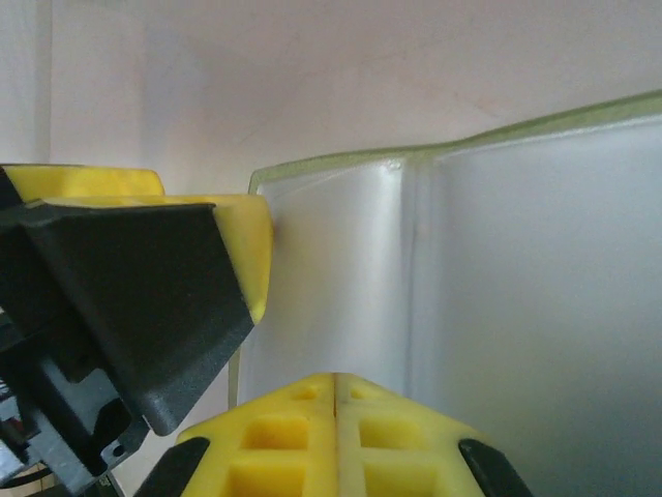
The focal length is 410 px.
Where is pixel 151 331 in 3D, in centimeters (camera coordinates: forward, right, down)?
(9.1, -4.0, 1.9)

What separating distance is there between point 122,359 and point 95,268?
0.021m

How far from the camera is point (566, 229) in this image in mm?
84

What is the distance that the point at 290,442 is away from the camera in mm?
74

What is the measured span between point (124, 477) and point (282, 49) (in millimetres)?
321

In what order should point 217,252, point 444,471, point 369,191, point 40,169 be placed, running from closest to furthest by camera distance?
point 444,471 → point 217,252 → point 369,191 → point 40,169

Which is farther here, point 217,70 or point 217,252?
point 217,70

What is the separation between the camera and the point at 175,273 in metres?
0.093

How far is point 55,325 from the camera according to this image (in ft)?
0.272

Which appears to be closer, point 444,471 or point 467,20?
point 444,471

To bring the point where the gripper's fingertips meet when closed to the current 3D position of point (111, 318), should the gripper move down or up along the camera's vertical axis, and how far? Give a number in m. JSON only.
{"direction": "up", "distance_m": 0.019}

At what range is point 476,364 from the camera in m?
0.099

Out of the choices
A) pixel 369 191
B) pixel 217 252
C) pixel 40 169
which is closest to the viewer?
pixel 217 252

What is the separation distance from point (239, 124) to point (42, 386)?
12.8 centimetres

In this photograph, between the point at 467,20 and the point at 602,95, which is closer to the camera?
the point at 602,95

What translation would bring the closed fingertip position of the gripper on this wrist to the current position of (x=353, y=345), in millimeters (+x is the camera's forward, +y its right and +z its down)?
(35, 6, -3)

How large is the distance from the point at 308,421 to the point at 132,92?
0.288m

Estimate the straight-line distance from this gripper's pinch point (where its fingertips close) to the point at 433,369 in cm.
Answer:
2.9

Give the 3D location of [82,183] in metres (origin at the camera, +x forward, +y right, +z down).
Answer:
(0.182, -0.111, -0.029)

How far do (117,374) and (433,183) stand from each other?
0.090m

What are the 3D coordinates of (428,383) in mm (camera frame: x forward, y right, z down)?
(107, 26, 36)

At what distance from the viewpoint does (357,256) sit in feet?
0.422

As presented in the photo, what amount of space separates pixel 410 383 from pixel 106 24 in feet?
1.228

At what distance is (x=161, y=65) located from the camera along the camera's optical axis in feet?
0.807

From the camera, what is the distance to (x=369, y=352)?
0.124 m

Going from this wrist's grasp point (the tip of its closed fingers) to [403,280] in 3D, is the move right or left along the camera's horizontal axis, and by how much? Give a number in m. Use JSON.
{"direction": "right", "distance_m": 0.019}

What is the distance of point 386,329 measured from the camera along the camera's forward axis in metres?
0.118
